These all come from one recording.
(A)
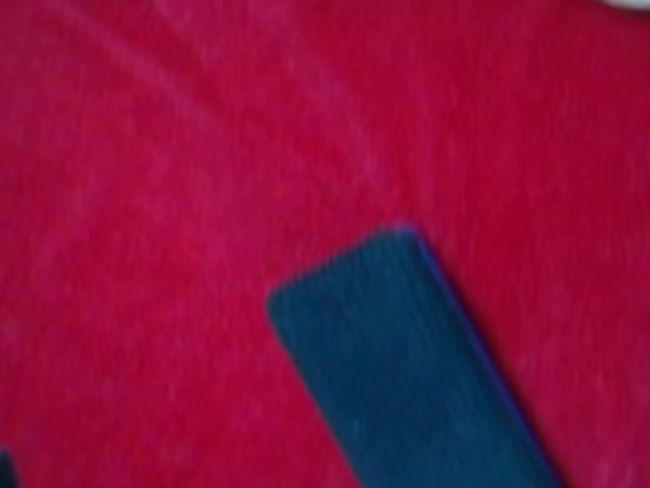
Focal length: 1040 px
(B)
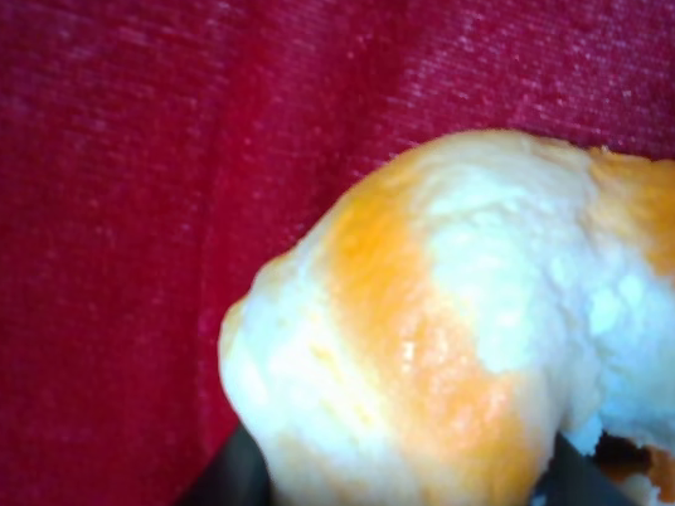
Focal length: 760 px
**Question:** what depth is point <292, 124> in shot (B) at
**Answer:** 12.0 cm

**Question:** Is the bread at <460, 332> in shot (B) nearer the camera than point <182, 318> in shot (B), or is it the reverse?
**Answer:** the bread at <460, 332> in shot (B)

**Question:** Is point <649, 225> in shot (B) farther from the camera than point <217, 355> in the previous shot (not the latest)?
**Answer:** no

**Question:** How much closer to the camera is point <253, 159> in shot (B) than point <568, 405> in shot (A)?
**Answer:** 21.3 cm

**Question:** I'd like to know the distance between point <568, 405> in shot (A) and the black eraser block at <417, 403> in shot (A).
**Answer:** 5.5 cm

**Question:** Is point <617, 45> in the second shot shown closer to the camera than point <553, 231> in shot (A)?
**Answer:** yes

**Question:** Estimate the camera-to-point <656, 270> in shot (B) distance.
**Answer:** 9.7 cm

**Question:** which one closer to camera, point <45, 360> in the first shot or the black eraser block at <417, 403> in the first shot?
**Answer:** the black eraser block at <417, 403> in the first shot

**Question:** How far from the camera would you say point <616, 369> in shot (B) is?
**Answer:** 9.9 cm

